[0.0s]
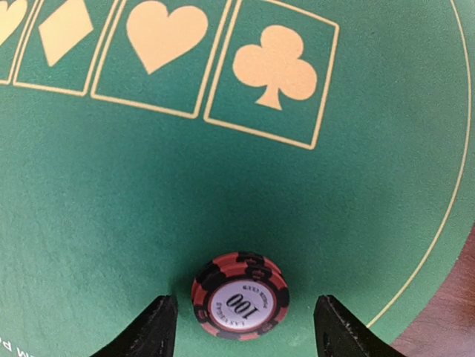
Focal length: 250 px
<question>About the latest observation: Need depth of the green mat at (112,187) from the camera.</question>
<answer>3.4 inches.</answer>
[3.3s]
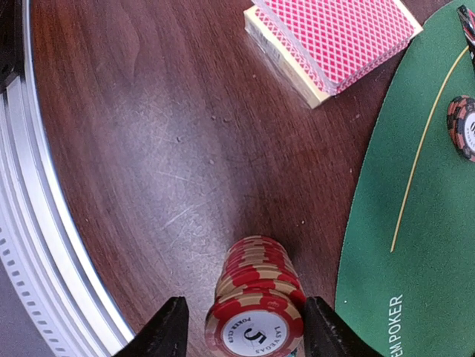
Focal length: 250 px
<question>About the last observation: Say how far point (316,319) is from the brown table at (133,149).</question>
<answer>It comes to 5.3 inches.</answer>
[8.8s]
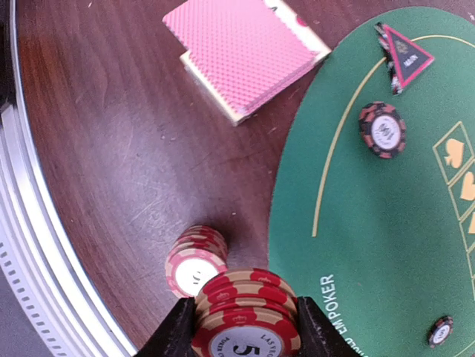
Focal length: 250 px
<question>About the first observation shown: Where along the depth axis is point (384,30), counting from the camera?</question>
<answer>The depth is 3.5 inches.</answer>
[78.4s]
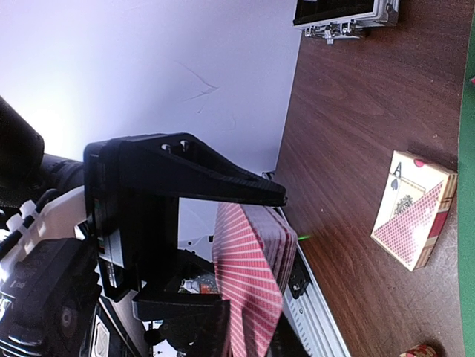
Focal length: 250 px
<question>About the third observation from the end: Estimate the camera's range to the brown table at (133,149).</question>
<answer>Its depth is about 5.7 inches.</answer>
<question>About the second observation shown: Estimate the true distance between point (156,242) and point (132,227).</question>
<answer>approx 0.7 inches</answer>
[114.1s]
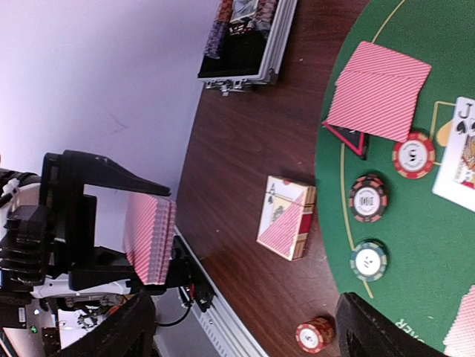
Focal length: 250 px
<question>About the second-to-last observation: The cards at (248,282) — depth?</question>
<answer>Around 3.8 inches.</answer>
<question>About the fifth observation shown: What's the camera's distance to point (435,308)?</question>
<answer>Its depth is about 6.1 inches.</answer>
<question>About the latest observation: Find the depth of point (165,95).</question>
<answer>About 21.9 inches from the camera.</answer>
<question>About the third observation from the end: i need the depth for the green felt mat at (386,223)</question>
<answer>Its depth is about 7.5 inches.</answer>
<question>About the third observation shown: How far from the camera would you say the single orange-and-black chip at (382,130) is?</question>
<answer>The depth is 6.7 inches.</answer>
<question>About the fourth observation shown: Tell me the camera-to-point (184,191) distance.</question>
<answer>Depth: 4.4 inches.</answer>
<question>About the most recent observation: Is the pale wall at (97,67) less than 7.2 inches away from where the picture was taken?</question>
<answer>no</answer>
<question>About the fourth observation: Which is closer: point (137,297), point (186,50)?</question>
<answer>Point (137,297), I think.</answer>
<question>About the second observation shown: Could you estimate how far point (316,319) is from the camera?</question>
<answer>It's roughly 3.0 inches from the lens.</answer>
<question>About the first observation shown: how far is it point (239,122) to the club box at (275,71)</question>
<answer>About 0.9 inches.</answer>
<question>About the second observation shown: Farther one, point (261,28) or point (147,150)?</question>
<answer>Probably point (147,150).</answer>
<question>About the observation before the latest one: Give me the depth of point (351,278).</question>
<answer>Maybe 11.3 inches.</answer>
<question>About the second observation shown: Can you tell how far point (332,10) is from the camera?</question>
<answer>The depth is 3.8 inches.</answer>
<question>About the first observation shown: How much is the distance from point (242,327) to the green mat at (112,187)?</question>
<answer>About 3.1 inches apart.</answer>
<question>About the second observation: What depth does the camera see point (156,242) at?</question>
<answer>Estimated at 5.9 inches.</answer>
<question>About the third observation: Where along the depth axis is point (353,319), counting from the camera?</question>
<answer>Its depth is about 7.6 inches.</answer>
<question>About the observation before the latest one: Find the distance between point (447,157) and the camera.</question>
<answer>Looks like 6.3 inches.</answer>
